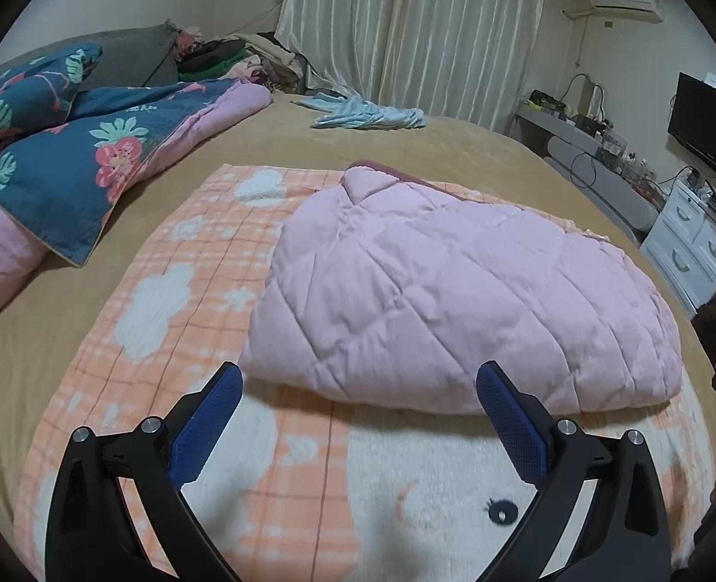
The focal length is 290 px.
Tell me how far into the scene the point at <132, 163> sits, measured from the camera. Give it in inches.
15.0

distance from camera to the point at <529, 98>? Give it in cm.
198.0

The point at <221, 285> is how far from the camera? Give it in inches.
12.1

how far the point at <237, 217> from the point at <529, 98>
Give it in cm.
302.1

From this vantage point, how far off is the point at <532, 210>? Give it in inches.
20.9

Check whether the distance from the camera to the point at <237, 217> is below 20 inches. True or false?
True.

